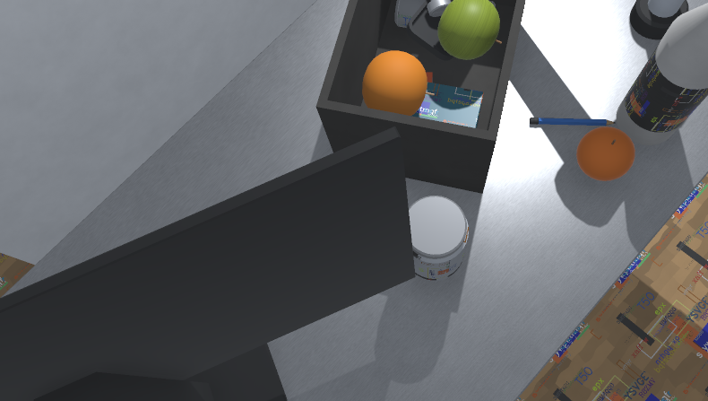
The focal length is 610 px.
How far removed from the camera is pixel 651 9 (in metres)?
0.812

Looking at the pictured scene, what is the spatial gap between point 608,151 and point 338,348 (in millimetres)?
408

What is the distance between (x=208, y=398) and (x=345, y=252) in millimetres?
354

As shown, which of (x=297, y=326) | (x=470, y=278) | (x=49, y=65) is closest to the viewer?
(x=297, y=326)

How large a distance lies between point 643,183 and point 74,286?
2.267 feet

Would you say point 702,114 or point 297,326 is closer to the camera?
point 297,326

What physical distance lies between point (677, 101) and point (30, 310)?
666mm

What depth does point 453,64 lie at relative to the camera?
861mm

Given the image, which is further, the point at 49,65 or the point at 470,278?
the point at 49,65

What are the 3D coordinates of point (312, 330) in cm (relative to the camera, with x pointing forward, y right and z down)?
(76.9, -5.2, 16.4)

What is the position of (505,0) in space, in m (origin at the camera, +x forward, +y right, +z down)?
(0.871, 0.218, -0.287)

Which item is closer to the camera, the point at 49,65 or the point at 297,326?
the point at 297,326

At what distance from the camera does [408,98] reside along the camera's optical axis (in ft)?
2.302

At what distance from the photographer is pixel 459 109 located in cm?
76.2

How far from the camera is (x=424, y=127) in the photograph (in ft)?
2.148

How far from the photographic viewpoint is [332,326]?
768 mm

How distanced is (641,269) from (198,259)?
1.228 metres

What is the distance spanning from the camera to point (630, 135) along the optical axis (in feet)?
2.593

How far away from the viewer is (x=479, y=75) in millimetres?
851

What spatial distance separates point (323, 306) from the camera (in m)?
0.632

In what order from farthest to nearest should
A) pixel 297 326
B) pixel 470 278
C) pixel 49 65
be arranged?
1. pixel 49 65
2. pixel 470 278
3. pixel 297 326

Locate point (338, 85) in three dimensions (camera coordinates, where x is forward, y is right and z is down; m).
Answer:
(0.711, -0.018, -0.134)

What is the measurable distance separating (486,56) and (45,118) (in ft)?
2.273
